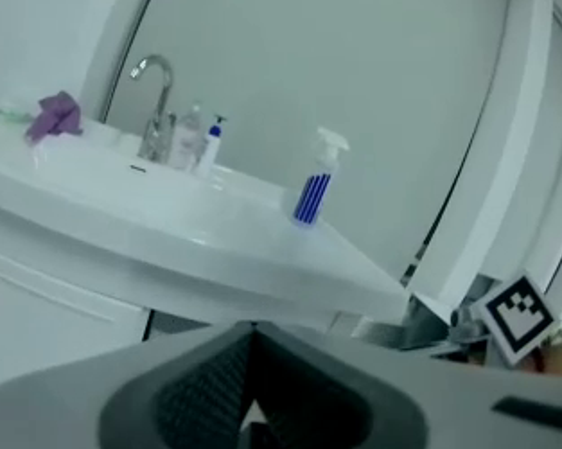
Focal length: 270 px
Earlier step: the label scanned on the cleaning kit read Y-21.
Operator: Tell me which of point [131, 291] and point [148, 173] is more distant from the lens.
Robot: point [148, 173]
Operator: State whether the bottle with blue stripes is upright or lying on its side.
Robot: upright
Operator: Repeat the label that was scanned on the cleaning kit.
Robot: Y-21
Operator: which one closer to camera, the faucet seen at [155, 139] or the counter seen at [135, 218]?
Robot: counter
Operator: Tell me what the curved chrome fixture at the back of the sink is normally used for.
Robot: dispensing water
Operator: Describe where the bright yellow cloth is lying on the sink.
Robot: The cloth on the sink is purple, not yellow, and it lies on the left side.
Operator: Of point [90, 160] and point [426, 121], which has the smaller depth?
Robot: point [90, 160]
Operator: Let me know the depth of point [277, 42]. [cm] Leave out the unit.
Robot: 83.6
